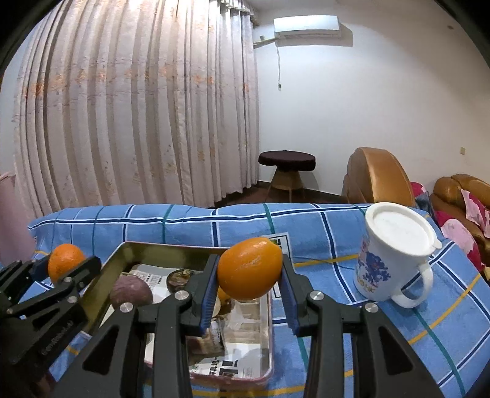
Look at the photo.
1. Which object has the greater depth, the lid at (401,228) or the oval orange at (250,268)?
The lid.
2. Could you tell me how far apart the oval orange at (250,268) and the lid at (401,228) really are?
18.1 centimetres.
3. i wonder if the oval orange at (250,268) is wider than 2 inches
No.
